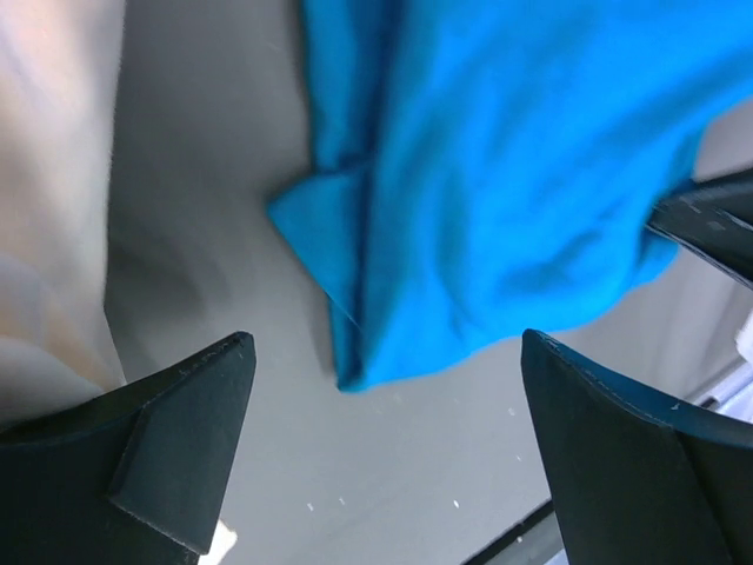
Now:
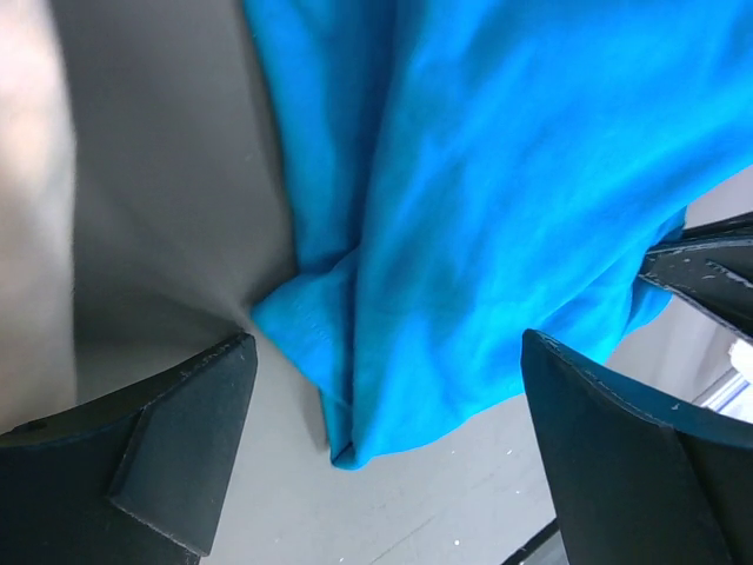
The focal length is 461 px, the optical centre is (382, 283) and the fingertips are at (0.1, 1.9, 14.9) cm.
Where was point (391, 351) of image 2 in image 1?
[399, 269]
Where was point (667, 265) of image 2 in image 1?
[677, 216]
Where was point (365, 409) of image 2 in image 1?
[374, 326]
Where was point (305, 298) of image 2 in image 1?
[319, 200]
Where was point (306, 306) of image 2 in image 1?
[320, 209]
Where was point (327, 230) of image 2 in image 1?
[344, 128]
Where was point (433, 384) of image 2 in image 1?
[440, 307]
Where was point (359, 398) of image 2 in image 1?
[368, 313]
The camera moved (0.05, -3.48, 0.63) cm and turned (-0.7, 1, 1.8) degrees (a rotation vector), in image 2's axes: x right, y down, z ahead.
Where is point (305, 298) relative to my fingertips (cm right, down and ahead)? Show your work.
In image 1: (319, 200)
Lens distortion: small
Corrected for the turn = (319, 200) rotated by (0.7, -1, -1.8) degrees = (308, 196)
Disparity in y = 196 - 298 = -102 px
Pixels from centre = 196 - 283 = -87 px
Depth = (focal length * move down - pixels from centre * move ahead) / disparity = (461 * (-3.48) - (-87) * 0.63) / (-102) = (-1604.28 - (-54.81)) / (-102) = -1549.47 / (-102) = 15.2 cm
Right of the camera = (x - centre x) * depth / focal length = (305 - 382) * 15.2 / 461 = -2.5 cm
Down from the camera = (y - centre y) * depth / focal length = (298 - 283) * 15.2 / 461 = 0.5 cm
From the fingertips = (right, down, depth) - fingertips = (-2.5, 0.5, 15.2) - (0.1, 1.9, 14.9) = (-2.6, -1.4, 0.3) cm
Would the fingertips close on that exact spot? maybe
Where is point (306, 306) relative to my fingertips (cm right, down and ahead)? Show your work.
In image 1: (320, 209)
Lens distortion: small
Corrected for the turn = (320, 209) rotated by (0.7, -1, -1.8) degrees = (309, 205)
Disparity in y = 205 - 306 = -101 px
Pixels from centre = 205 - 283 = -78 px
Depth = (focal length * move down - pixels from centre * move ahead) / disparity = (461 * (-3.48) - (-78) * 0.63) / (-101) = (-1604.28 - (-49.14)) / (-101) = -1555.14 / (-101) = 15.4 cm
Right of the camera = (x - centre x) * depth / focal length = (306 - 382) * 15.4 / 461 = -2.5 cm
Down from the camera = (y - centre y) * depth / focal length = (306 - 283) * 15.4 / 461 = 0.8 cm
From the fingertips = (right, down, depth) - fingertips = (-2.5, 0.8, 15.4) - (0.1, 1.9, 14.9) = (-2.6, -1.1, 0.5) cm
Would the fingertips close on that exact spot? maybe
